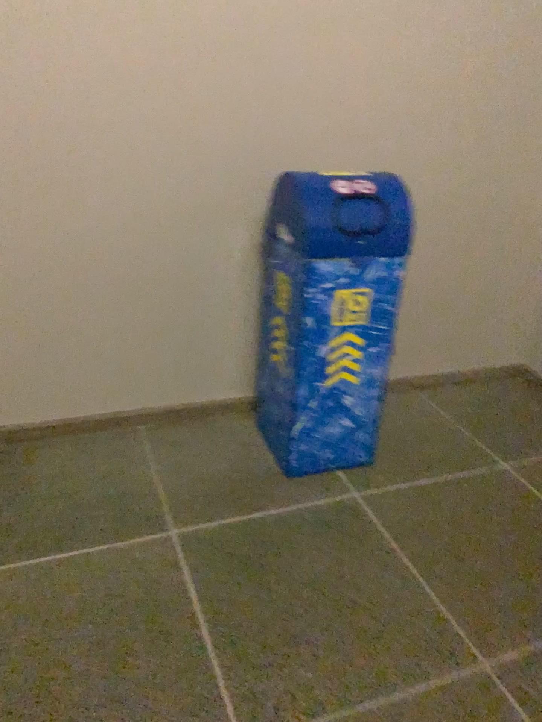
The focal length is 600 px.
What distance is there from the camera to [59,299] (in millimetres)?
2217

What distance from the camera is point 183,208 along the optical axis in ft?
7.36

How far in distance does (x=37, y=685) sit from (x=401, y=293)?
2072 millimetres

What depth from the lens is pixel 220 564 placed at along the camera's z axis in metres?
1.85

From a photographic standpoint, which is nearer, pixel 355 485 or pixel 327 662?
pixel 327 662

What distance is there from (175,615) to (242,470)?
2.27ft

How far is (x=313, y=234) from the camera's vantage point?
6.23 feet

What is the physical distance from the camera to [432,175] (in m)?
2.57

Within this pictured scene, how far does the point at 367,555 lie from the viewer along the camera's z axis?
6.31 feet

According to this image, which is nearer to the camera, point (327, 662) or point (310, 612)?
point (327, 662)

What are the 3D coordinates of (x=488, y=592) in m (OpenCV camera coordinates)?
(0.66, 0.72, 1.82)

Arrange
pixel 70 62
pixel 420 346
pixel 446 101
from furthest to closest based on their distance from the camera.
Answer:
pixel 420 346 > pixel 446 101 > pixel 70 62

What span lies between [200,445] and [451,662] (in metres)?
1.21

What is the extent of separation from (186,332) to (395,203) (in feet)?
3.24

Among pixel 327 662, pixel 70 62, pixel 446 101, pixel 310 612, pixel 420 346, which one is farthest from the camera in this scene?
pixel 420 346

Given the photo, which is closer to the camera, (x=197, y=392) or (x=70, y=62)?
(x=70, y=62)

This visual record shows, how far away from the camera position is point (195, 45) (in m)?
2.02

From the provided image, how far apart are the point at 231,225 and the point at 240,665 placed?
1526 millimetres

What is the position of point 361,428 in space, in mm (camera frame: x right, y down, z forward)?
(350, 290, 2307)

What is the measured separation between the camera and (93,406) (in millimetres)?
2457

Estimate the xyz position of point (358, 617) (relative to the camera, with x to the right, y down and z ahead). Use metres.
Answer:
(0.25, 0.75, 1.70)

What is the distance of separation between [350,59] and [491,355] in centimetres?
167

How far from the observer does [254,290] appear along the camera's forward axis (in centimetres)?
246
